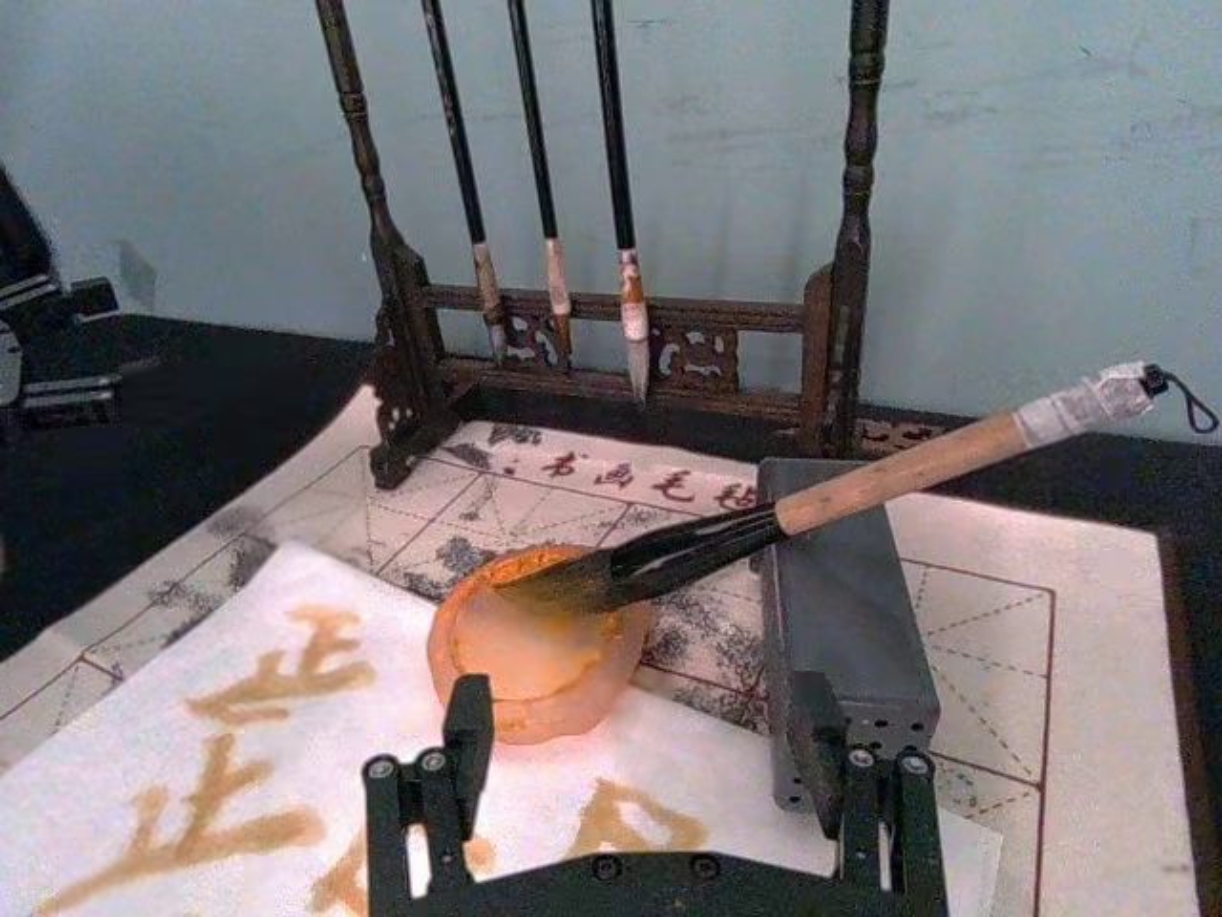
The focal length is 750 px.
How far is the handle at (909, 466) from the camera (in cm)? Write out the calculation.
True size ~ 11.2 cm
Endpoints: (775, 514), (1146, 383)
Apparent size = sqrt((1146 - 775)**2 + (514 - 383)**2) = 393 px
Depth = focal length * true size / apparent size = 750 * 11.2 / 393 = 21.4 cm
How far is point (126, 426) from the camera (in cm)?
57.9
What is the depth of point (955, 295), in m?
0.416
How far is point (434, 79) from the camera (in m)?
0.496
